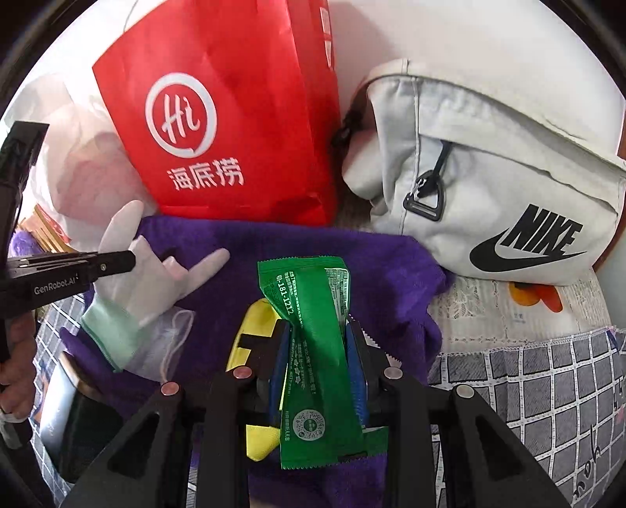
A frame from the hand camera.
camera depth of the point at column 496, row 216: 14.3 centimeters
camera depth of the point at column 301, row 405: 9.6 centimeters
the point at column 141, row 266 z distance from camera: 16.8 centimeters
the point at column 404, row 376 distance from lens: 7.5 centimeters
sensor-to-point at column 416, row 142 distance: 15.5 centimeters
